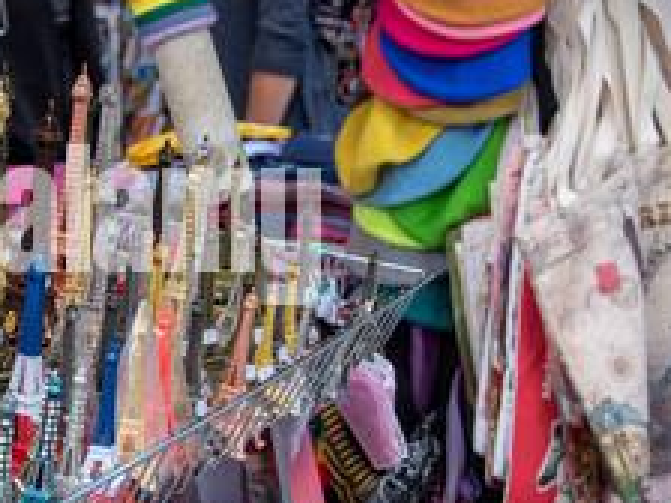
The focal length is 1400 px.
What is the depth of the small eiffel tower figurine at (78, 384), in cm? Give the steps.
Endpoints: (85, 304), (63, 481)
True span ~ 14.1 cm
Apparent span = sqrt((85 - 63)**2 + (481 - 304)**2) = 178 px
Distance = focal length * true span / apparent span = 1400 * 14.1 / 178 = 110.9 cm
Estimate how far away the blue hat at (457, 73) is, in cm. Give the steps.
Endpoints: (387, 61), (532, 57)
True span ~ 18.3 cm
Apparent span = sqrt((532 - 387)**2 + (61 - 57)**2) = 145 px
Distance = focal length * true span / apparent span = 1400 * 18.3 / 145 = 176.7 cm
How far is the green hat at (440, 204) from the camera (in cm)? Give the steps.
Endpoints: (366, 234), (508, 121)
True span ~ 23.8 cm
Apparent span = sqrt((508 - 366)**2 + (234 - 121)**2) = 181 px
Distance = focal length * true span / apparent span = 1400 * 23.8 / 181 = 184.1 cm
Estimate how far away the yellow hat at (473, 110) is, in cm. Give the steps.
Endpoints: (408, 113), (530, 87)
True span ~ 15.9 cm
Apparent span = sqrt((530 - 408)**2 + (113 - 87)**2) = 125 px
Distance = focal length * true span / apparent span = 1400 * 15.9 / 125 = 178.1 cm
